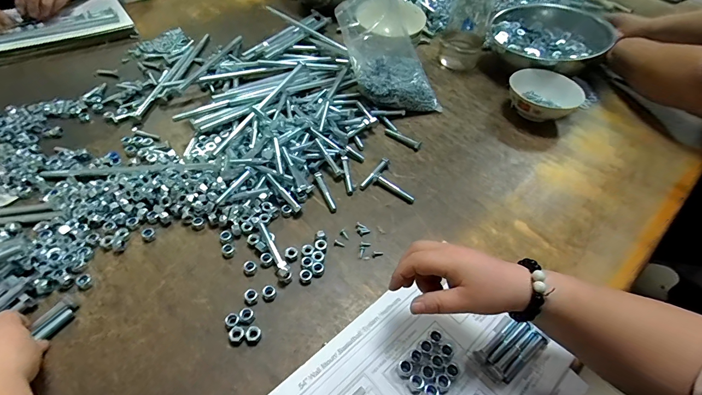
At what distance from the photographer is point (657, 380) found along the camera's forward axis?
293 millimetres

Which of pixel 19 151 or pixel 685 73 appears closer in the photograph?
pixel 19 151

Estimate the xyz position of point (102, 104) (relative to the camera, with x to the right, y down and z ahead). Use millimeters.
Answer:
(-452, -168, 640)

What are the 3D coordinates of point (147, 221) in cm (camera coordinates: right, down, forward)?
(-27.9, 3.3, 48.3)

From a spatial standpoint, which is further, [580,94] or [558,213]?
[580,94]

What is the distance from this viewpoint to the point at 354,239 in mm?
486

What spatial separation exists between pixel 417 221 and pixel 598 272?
0.816 ft

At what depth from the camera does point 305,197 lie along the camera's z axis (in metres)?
0.53

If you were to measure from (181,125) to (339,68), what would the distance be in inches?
12.99

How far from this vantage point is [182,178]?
505 millimetres

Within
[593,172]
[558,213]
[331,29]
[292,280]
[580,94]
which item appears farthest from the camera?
[331,29]

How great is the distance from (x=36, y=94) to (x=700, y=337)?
1071 mm

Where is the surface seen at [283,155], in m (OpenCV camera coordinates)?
(-0.100, -0.062, 0.519)

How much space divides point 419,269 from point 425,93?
1.450 feet

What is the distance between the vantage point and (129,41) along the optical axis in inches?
31.29

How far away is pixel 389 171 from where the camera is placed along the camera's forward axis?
0.58 m

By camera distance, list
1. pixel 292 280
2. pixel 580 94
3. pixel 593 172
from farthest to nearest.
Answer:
1. pixel 580 94
2. pixel 593 172
3. pixel 292 280

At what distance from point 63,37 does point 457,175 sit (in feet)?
2.86

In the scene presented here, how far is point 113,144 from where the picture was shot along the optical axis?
578 millimetres

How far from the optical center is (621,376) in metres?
0.31

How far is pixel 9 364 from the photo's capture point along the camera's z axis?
0.28 meters

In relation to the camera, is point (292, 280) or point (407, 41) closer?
point (292, 280)

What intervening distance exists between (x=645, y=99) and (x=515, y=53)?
0.30 m
